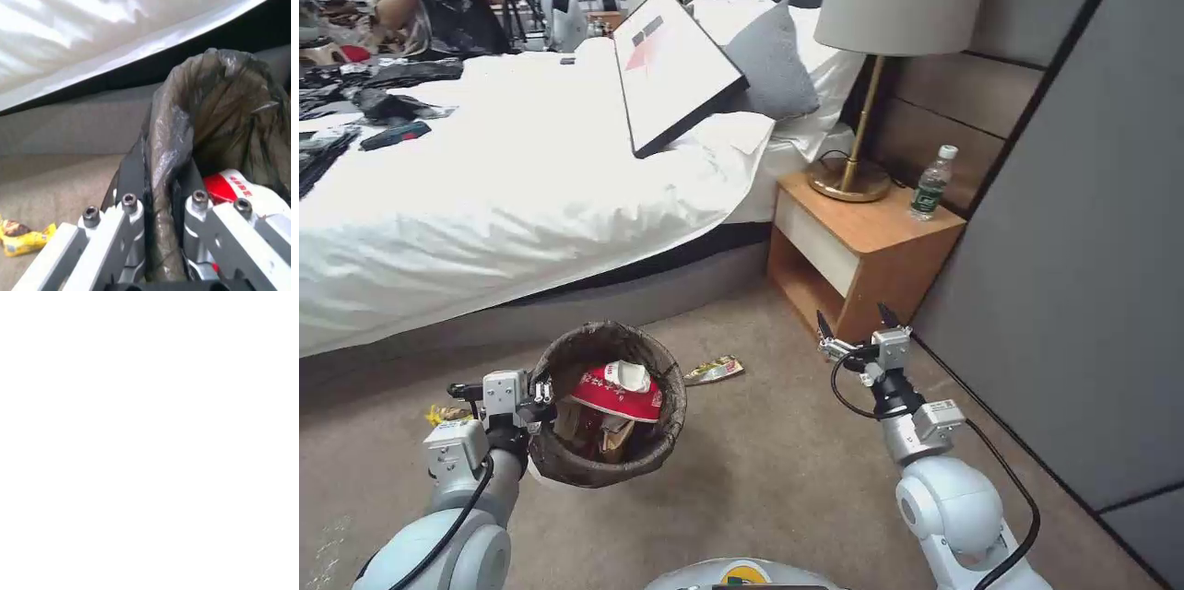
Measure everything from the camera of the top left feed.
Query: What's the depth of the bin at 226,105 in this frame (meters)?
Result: Estimated at 0.18 m.
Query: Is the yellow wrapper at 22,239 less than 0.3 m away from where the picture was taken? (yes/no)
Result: no
